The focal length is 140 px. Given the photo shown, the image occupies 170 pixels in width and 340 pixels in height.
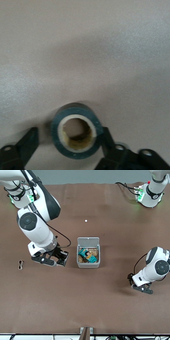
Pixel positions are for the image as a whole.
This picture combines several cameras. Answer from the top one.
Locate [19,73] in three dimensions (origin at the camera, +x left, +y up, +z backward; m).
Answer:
(0.064, 0.011, -0.132)

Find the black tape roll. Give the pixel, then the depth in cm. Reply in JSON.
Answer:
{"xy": [59, 136], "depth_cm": 12.3}

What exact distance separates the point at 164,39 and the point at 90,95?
0.097 m

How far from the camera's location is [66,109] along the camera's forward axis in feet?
0.402

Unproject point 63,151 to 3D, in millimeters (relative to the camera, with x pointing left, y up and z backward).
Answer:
(20, -61, -125)

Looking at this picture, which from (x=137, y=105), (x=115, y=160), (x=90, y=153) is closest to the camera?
(x=115, y=160)

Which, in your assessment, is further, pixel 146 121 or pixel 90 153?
pixel 146 121

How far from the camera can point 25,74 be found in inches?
5.21

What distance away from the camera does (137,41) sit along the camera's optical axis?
0.142 m

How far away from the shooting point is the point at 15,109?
134mm

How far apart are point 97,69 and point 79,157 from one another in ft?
0.281

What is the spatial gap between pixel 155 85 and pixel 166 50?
0.124 ft

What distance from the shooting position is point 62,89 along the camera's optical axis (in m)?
0.137

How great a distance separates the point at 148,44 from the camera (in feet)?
0.471

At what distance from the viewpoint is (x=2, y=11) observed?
0.413ft

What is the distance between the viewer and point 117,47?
0.140m

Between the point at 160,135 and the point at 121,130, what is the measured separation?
0.149ft

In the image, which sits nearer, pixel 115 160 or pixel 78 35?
pixel 115 160
